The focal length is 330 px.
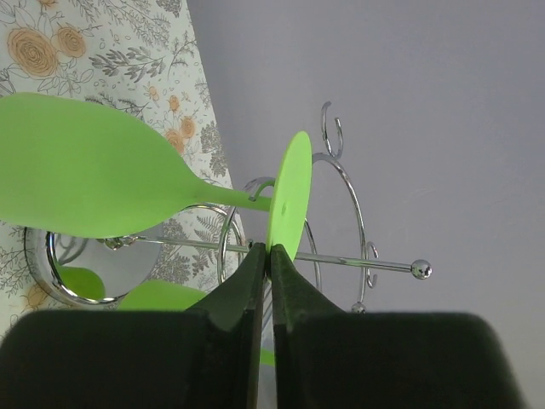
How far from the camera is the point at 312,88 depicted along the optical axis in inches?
20.17

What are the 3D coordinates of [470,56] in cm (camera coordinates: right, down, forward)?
(25.0, -19.4, 41.8)

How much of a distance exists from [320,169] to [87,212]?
45.2 centimetres

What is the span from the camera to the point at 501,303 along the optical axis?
55.6 cm

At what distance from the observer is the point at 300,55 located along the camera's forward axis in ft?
1.63

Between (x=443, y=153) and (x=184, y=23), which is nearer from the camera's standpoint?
(x=184, y=23)

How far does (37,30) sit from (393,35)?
1.326ft

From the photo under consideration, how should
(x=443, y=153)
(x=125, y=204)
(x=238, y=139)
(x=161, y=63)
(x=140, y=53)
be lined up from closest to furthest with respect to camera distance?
(x=125, y=204) → (x=140, y=53) → (x=161, y=63) → (x=443, y=153) → (x=238, y=139)

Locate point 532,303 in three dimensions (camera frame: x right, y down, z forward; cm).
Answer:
(42.2, 15.5, 53.5)

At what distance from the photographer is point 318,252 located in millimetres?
656

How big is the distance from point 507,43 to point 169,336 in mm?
515

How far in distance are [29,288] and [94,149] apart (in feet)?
0.66

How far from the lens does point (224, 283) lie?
0.322 feet

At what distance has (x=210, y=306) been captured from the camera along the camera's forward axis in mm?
81

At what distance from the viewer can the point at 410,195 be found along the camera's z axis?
1.743 feet

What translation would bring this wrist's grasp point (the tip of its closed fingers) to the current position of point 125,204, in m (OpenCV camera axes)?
(-0.070, -0.021, 0.014)

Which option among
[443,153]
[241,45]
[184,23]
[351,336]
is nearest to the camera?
[351,336]

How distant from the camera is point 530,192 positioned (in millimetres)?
462

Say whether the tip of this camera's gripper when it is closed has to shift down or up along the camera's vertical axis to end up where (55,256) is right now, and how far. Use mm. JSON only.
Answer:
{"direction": "down", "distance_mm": 24}

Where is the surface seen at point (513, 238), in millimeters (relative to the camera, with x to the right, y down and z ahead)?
(364, 45, 499)

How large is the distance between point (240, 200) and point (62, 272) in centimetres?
22.5

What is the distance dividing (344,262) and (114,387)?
230mm

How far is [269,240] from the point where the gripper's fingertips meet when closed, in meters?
0.01

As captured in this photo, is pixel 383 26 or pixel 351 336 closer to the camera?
pixel 351 336

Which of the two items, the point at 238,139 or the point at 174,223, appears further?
the point at 238,139

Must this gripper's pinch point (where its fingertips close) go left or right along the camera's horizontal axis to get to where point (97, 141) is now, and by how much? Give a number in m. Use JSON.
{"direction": "left", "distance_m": 0.083}

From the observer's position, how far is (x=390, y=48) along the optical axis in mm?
448
